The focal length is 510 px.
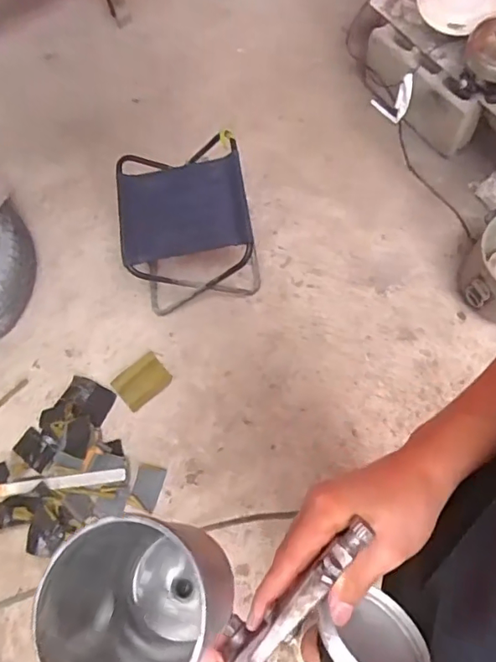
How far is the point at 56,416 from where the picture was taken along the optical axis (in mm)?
1321

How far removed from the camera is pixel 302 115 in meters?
1.638

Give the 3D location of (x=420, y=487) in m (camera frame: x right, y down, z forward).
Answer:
(0.114, 0.103, 0.333)

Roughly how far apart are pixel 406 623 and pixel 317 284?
113.2 centimetres

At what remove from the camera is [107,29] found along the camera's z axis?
166.8 cm

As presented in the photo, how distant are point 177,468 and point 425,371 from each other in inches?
26.98

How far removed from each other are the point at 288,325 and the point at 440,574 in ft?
3.545

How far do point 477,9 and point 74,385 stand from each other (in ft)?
4.778

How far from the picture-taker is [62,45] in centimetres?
166.5

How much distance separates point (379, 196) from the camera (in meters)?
1.509

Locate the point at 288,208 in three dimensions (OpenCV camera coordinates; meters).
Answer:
(0.121, -0.365, 1.501)

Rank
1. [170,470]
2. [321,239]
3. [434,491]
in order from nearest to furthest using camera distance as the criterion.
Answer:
[434,491] < [170,470] < [321,239]

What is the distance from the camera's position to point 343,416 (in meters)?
1.288

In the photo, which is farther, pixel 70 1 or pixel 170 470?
pixel 70 1

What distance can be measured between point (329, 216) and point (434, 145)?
392 mm

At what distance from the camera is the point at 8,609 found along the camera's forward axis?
1.210 m

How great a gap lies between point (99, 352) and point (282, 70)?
42.93 inches

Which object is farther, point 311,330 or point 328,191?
point 328,191

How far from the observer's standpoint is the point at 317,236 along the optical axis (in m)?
1.477

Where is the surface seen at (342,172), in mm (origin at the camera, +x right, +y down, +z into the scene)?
(290, -488, 1553)

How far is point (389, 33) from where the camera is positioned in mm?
1449

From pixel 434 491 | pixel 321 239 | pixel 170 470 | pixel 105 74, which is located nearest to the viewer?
pixel 434 491

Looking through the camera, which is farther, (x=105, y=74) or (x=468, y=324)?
(x=105, y=74)
